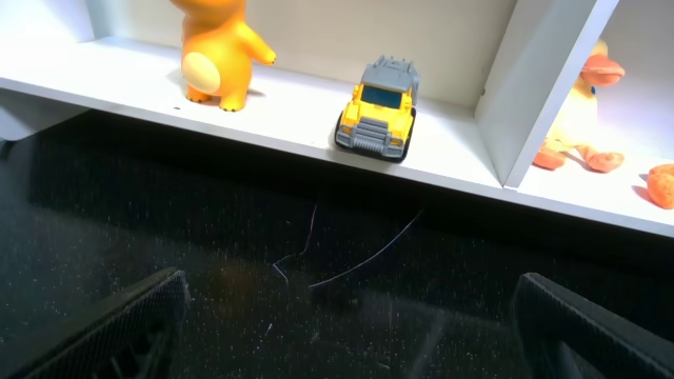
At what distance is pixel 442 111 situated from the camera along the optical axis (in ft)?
1.357

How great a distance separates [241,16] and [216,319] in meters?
0.261

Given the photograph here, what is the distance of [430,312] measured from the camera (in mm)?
291

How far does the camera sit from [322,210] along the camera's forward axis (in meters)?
0.388

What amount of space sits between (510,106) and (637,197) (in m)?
0.135

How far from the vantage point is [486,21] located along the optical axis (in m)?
0.383

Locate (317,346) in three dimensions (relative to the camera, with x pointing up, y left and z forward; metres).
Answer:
(-0.115, 0.009, 0.251)

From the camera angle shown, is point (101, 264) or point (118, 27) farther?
point (118, 27)

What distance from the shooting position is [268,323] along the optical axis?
26.0 cm

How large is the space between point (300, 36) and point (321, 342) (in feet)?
1.194

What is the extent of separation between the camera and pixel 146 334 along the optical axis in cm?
8.3

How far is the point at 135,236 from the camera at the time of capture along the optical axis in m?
0.316

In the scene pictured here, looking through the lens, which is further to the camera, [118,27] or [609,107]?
[118,27]

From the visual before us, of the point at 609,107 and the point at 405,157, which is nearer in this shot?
the point at 405,157

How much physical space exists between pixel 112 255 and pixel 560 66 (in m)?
0.381

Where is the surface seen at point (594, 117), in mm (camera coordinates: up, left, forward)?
(72, -262, 335)

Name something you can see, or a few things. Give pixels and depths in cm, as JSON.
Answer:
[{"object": "glossy orange duck", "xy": [216, 52], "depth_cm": 30.3}, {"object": "yellow-grey toy truck", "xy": [379, 107], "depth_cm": 26.9}]

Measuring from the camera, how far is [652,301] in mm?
339
